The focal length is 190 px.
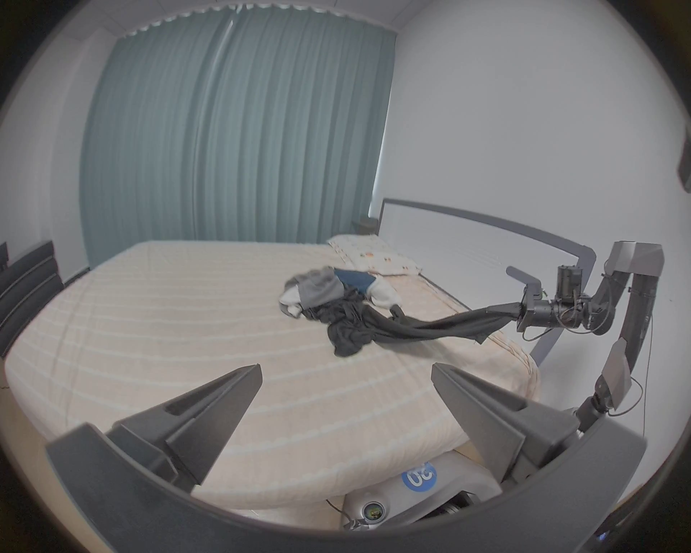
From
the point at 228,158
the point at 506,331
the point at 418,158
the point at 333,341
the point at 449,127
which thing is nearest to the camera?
the point at 333,341

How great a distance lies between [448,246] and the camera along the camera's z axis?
90.4cm

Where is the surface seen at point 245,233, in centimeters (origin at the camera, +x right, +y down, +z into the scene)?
(-94.0, -40.4, 161.6)

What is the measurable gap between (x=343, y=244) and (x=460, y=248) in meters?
0.783

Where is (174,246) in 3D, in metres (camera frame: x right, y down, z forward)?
(-1.231, -0.215, 1.046)

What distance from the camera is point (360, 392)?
0.388m

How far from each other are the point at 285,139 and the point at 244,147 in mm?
362

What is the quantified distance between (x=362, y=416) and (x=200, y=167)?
6.620ft

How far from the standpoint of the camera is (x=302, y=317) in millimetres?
616

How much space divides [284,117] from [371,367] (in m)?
1.918

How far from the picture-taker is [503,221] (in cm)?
61.0

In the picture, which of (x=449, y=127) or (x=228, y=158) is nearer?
(x=449, y=127)

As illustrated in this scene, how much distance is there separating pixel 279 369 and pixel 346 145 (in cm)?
187.7

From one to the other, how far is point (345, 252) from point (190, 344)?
1011mm

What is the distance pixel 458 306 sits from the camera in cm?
81.5

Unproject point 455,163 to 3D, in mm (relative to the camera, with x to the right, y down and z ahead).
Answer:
(608, -626, 843)

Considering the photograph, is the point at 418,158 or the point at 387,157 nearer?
the point at 418,158

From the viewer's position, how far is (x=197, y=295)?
23.98 inches

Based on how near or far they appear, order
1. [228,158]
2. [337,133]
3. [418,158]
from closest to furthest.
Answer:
[418,158] → [228,158] → [337,133]

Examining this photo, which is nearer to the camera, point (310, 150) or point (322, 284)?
point (322, 284)

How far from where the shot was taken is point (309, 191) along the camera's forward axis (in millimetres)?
1639

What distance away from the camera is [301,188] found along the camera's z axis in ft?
5.223

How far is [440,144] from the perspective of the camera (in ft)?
3.032
